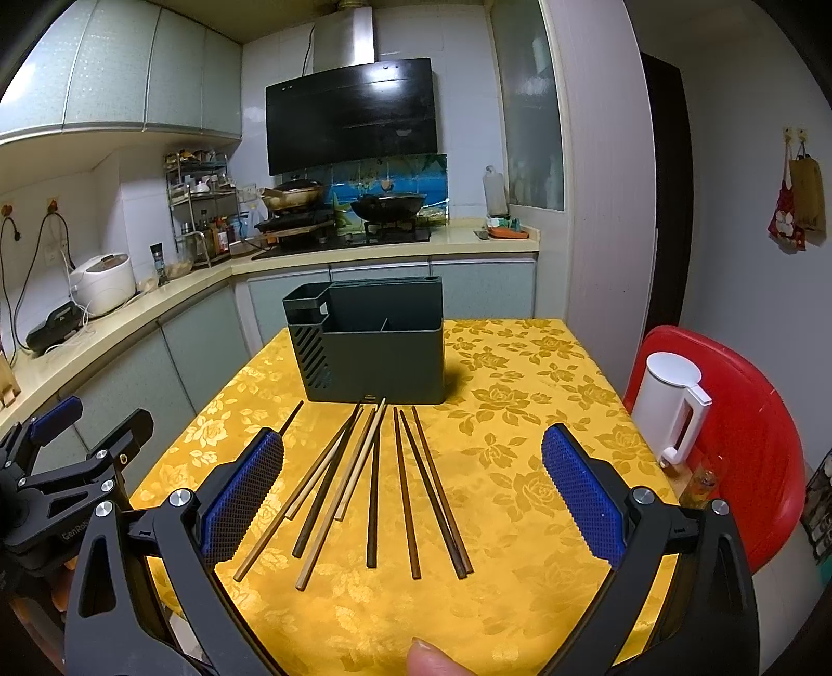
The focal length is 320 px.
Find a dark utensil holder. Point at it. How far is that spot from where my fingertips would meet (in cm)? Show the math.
Where the fingertips would meet: at (415, 429), depth: about 12.9 cm
Dark utensil holder: at (368, 339), depth: about 40.8 cm
Ahead = object depth - fingertip depth = 40.8 - 12.9 = 27.9 cm
Right of the fingertips: about -5.8 cm
Down from the fingertips: about -3.9 cm
Distance = sqrt(ahead^2 + right^2 + down^2) = sqrt(27.9^2 + (-5.8)^2 + (-3.9)^2) = 28.8 cm
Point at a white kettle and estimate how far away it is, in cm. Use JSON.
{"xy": [671, 376], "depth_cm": 46.4}
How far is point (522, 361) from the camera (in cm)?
52.9
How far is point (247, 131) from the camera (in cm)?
134.1
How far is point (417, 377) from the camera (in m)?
0.427
